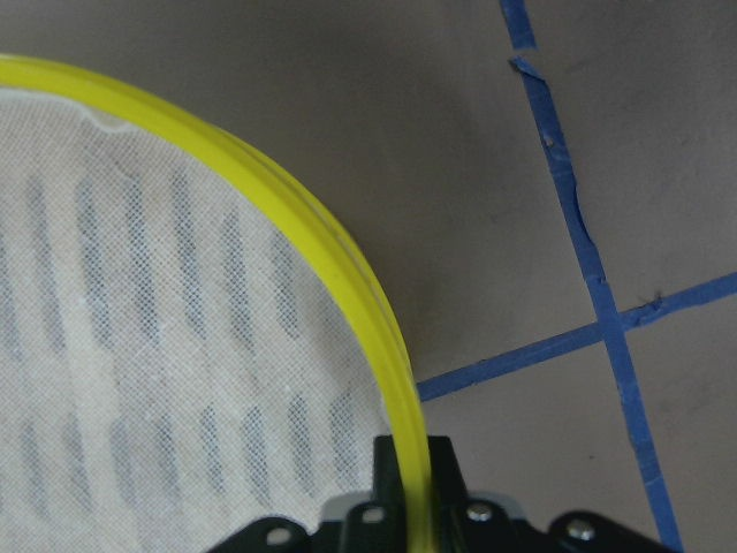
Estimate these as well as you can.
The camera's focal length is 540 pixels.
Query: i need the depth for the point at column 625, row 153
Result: About 24.2 cm.
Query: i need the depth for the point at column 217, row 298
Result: About 16.8 cm.
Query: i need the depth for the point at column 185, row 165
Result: About 15.9 cm.
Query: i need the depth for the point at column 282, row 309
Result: About 16.6 cm.
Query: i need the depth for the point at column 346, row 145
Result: About 24.1 cm.
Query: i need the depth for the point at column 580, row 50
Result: About 23.5 cm.
